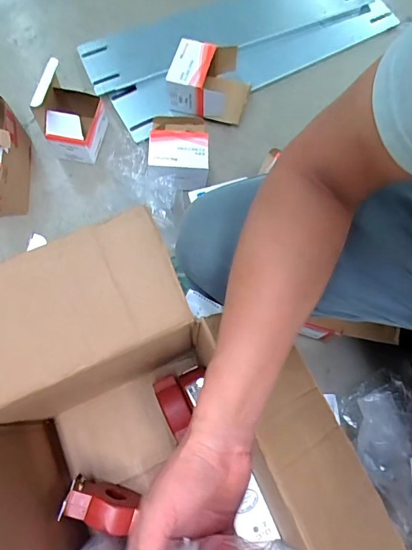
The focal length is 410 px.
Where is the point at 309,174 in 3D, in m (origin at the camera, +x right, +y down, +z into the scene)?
(0.082, -0.080, 0.330)

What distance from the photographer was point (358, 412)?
647mm

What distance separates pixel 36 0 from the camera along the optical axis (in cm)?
104.5

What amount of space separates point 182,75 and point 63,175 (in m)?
0.30

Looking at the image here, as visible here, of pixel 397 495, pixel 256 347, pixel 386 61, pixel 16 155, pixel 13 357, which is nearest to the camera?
pixel 386 61

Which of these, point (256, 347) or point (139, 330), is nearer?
point (256, 347)

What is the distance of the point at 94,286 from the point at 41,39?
0.76m

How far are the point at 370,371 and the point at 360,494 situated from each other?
286mm

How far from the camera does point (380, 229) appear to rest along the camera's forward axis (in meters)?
0.40

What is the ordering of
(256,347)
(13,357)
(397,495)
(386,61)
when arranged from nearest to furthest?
(386,61), (256,347), (13,357), (397,495)

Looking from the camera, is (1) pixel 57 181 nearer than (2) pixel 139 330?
No

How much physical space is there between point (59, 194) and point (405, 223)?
63.7 centimetres

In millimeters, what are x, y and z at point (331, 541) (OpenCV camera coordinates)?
(121, 257, 400)

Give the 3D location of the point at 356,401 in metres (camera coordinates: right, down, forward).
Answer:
(0.237, 0.199, 0.651)

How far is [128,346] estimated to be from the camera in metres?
0.45

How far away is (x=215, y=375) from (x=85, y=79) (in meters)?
0.78

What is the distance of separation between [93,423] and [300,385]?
1.177 ft

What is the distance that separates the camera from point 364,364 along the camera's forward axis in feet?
2.32

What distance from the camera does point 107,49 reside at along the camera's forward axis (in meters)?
0.91

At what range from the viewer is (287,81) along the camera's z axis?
3.062 ft

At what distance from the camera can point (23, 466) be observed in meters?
0.53

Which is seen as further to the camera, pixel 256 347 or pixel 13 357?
pixel 13 357

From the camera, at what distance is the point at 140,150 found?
810mm
